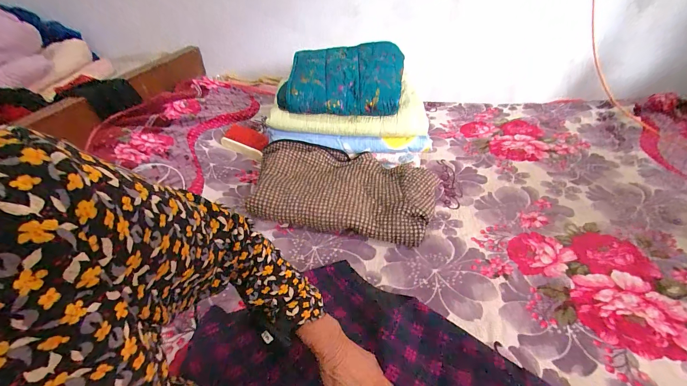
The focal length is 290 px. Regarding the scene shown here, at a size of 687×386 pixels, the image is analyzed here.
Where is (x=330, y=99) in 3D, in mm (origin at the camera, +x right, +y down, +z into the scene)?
(-37, -273, 854)

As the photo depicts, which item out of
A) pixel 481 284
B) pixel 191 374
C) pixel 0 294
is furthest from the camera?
pixel 481 284

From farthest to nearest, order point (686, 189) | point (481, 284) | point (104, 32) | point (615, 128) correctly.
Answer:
point (104, 32)
point (615, 128)
point (686, 189)
point (481, 284)

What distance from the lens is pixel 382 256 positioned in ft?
2.229

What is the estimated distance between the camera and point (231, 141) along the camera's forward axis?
1.000 m

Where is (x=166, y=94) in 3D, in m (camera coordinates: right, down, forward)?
(-0.652, -0.364, 1.084)

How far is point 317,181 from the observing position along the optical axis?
774mm

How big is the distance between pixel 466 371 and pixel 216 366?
1.288ft

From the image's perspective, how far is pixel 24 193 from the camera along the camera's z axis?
0.473 ft

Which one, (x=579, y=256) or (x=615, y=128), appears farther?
(x=615, y=128)

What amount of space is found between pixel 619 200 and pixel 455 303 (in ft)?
1.989

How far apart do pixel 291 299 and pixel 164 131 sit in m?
0.864

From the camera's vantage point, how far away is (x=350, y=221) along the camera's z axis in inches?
27.04

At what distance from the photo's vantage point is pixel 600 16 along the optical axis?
41.04 inches

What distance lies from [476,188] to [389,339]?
0.552 metres

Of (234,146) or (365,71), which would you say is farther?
(234,146)

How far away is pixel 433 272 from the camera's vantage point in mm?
640

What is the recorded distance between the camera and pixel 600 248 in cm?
68.1

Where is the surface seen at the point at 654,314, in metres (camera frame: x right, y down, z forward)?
(0.585, 0.229, 0.552)

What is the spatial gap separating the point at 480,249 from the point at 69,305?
2.354 ft

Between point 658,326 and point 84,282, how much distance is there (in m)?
0.832

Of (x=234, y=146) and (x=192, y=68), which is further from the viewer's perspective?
(x=192, y=68)

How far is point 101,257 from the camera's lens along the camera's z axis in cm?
17.3
